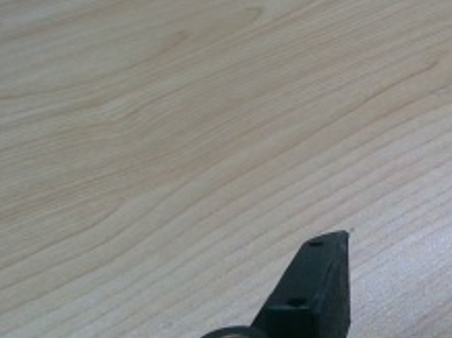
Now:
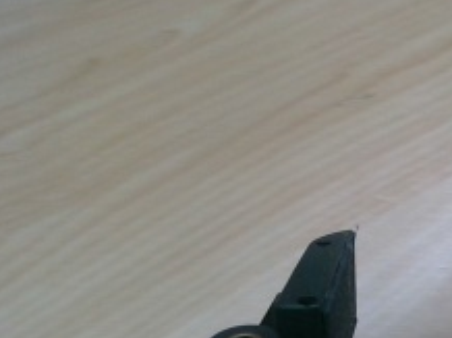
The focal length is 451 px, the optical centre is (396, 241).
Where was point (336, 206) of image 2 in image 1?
[444, 194]
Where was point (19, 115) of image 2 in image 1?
[114, 84]
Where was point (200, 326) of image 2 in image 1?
hidden
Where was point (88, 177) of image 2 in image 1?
[190, 151]
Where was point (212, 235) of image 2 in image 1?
[322, 216]
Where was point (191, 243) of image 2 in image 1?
[303, 223]
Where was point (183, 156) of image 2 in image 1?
[284, 135]
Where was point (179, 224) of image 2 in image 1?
[288, 203]
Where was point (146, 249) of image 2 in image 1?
[258, 226]
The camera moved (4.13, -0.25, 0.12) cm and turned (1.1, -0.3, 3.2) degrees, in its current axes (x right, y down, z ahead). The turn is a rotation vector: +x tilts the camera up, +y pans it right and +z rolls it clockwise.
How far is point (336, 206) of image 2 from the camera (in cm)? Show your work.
In image 1: (444, 194)
Lens distortion: small
Corrected for the turn = (444, 194) rotated by (-1.1, 0.3, -3.2) degrees = (444, 200)
Disparity in x = 444 - 336 = 108 px
Pixels from centre = 444 - 396 = 48 px
Depth = (focal length * move right - pixels from centre * move ahead) / disparity = (451 * 4.13 - 48 * 0.12) / 108 = (1862.63 - 5.76) / 108 = 1856.87 / 108 = 17.2 cm
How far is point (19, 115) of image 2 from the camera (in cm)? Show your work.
In image 1: (114, 84)
Lens distortion: small
Corrected for the turn = (114, 84) rotated by (-1.1, 0.3, -3.2) degrees = (111, 110)
Disparity in x = 111 - 19 = 92 px
Pixels from centre = 111 - 396 = -285 px
Depth = (focal length * move right - pixels from centre * move ahead) / disparity = (451 * 4.13 - (-285) * 0.12) / 92 = (1862.63 - (-34.2)) / 92 = 1896.83 / 92 = 20.6 cm
